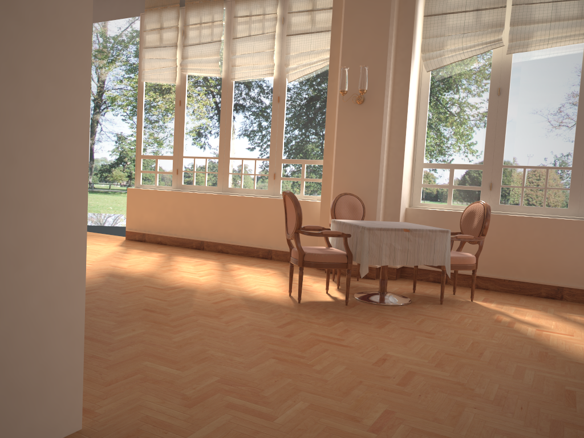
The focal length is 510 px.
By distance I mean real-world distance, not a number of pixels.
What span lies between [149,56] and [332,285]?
473 centimetres

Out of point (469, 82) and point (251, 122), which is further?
point (251, 122)

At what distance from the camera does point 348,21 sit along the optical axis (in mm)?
5546

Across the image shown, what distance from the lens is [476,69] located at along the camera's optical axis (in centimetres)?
541

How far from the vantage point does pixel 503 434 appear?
208cm

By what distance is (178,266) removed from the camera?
18.7 ft

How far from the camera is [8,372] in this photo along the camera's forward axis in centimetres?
165

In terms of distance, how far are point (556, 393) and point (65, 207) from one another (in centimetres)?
245

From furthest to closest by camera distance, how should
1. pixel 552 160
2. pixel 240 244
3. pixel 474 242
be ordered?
1. pixel 240 244
2. pixel 552 160
3. pixel 474 242

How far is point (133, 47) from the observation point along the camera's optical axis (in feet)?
42.8

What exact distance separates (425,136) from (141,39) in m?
4.67

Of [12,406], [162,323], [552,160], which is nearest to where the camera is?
[12,406]

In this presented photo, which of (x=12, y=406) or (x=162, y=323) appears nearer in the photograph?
(x=12, y=406)

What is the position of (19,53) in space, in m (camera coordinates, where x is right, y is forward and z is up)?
(-0.86, 1.59, 0.54)

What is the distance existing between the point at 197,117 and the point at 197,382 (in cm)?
540

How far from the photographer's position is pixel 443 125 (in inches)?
221

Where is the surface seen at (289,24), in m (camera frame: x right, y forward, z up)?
(-0.03, 6.42, 2.54)

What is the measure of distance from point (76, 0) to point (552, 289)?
4.86 m

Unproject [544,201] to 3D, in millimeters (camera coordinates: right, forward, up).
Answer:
(2570, 5138, 239)

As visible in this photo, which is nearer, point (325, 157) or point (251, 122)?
point (325, 157)

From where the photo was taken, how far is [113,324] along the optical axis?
3.30 meters

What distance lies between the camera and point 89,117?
6.02ft

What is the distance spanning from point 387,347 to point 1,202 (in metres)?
2.33
